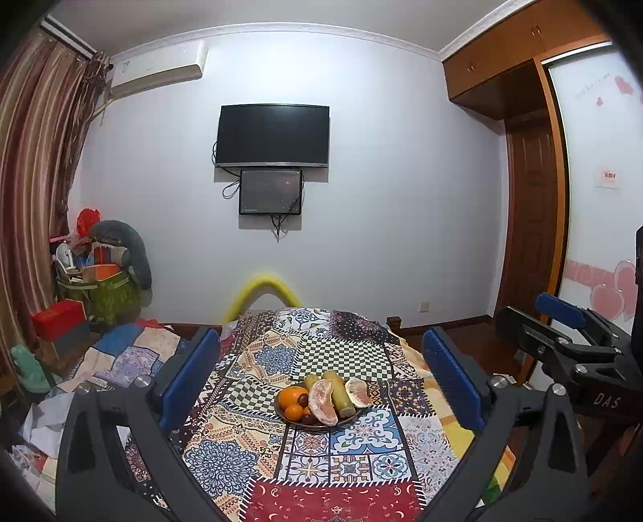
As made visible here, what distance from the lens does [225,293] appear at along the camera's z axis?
1.618 m

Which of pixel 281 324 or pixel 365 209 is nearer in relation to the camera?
pixel 281 324

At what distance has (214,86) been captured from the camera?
132.4 cm

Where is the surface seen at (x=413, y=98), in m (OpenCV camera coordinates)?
(0.724, -1.268, 1.561)

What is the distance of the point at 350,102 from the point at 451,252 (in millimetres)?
1425

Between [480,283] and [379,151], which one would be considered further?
[480,283]

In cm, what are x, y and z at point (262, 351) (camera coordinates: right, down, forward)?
(-17.4, 26.9, 66.6)

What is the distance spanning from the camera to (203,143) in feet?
4.608

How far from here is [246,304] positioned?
5.406ft

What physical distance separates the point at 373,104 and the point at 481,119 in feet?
3.757

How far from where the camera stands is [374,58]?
4.746ft

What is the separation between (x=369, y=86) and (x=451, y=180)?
38.86 inches

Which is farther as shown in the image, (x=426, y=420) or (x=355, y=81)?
(x=355, y=81)

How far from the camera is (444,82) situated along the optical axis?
1.564 m

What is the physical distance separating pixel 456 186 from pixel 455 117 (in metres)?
0.636

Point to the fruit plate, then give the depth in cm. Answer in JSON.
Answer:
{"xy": [317, 426], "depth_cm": 38.0}

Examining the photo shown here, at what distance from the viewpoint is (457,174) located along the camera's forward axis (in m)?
1.736

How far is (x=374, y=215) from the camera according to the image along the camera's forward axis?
1688 millimetres
